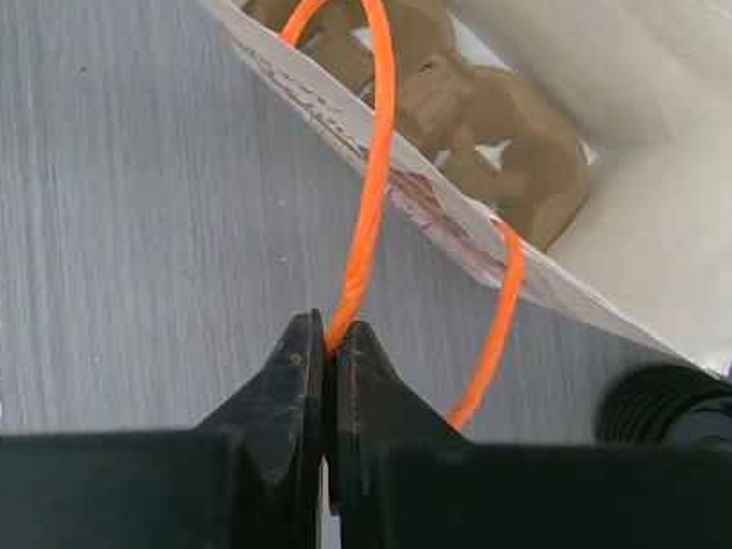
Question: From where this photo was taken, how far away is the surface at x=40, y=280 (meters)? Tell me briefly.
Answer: Measured from the camera, the surface at x=40, y=280 is 0.409 m away.

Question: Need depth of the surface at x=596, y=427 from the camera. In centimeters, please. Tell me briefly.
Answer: In camera coordinates, the surface at x=596, y=427 has a depth of 45.5 cm.

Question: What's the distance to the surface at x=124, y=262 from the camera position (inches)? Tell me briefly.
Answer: The distance between the lens and the surface at x=124, y=262 is 16.4 in.

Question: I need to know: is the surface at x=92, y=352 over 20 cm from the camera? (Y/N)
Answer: Y

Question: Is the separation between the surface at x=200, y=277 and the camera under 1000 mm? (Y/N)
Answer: Y

